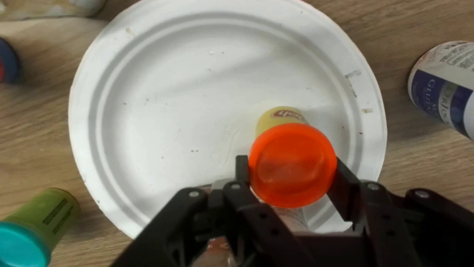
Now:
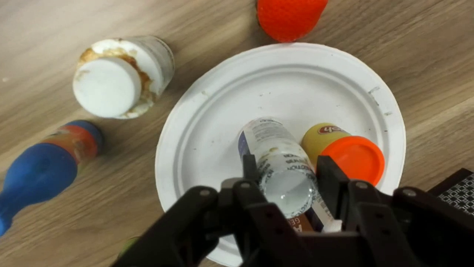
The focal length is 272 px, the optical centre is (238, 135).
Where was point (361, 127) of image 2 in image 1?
[333, 123]
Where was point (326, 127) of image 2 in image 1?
[283, 111]
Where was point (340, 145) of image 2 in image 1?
[281, 132]
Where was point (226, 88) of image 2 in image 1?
[159, 30]
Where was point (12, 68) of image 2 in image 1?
out of view
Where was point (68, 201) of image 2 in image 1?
out of view
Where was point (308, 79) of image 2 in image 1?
[273, 44]
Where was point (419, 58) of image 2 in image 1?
[432, 49]
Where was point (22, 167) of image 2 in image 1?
out of view
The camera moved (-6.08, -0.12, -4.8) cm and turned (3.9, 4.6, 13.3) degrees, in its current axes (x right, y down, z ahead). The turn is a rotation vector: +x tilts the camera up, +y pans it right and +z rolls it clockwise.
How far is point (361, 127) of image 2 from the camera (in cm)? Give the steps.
Match in image 1: (333, 123)
Lens distortion: small
Corrected for the turn = (333, 123) rotated by (-3.9, -4.6, -13.3) degrees = (306, 123)
Shift in x = 306 - 361 = -55 px
Pixels from centre = 306 - 238 = 68 px
Depth = (focal length × move right - pixels from centre × move ahead) / shift = (272 × (-6.08) - 68 × (-4.8)) / (-55) = (-1653.76 - (-326.4)) / (-55) = -1327.36 / (-55) = 24.1 cm
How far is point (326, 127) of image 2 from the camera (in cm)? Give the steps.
Match in image 1: (283, 111)
Lens distortion: small
Corrected for the turn = (283, 111) rotated by (-3.9, -4.6, -13.3) degrees = (256, 122)
Shift in x = 256 - 326 = -70 px
Pixels from centre = 256 - 238 = 18 px
Depth = (focal length × move right - pixels from centre × move ahead) / shift = (272 × (-6.08) - 18 × (-4.8)) / (-70) = (-1653.76 - (-86.4)) / (-70) = -1567.36 / (-70) = 22.4 cm
